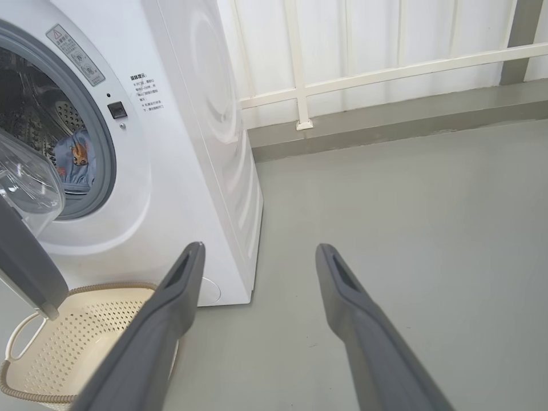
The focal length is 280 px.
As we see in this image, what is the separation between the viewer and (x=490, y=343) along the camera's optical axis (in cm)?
46.0

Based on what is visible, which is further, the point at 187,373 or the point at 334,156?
the point at 334,156

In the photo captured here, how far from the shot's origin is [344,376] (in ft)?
1.505

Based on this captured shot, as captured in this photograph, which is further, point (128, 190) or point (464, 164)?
point (464, 164)

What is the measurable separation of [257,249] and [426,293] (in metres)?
0.377

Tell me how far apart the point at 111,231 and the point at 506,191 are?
3.098 ft

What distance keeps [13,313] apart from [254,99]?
1063mm

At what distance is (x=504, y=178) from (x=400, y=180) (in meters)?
0.259

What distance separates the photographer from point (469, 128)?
1.077m

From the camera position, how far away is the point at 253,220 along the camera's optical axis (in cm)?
71.9

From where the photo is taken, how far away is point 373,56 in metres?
1.092

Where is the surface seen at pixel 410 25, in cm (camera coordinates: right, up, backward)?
(49.5, 65.5, -103.2)

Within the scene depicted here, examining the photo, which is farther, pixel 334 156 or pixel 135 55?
pixel 334 156

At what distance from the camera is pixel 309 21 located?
1.019 m

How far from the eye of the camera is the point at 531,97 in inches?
41.02

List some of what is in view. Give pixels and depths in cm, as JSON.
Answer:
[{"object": "pale panelled wall", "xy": [372, 29], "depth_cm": 103.9}]

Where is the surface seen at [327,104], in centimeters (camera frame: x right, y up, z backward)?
(23.5, 44.1, -123.5)

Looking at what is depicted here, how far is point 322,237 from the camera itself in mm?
744
